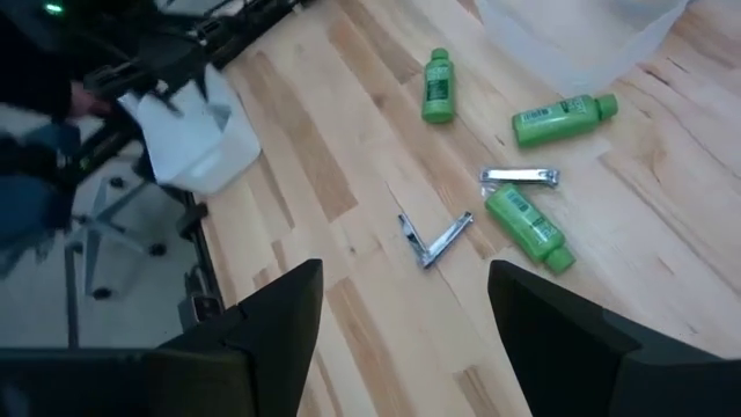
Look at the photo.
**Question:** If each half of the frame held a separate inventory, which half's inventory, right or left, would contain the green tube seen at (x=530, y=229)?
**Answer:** right

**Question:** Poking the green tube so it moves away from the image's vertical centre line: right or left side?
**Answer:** left

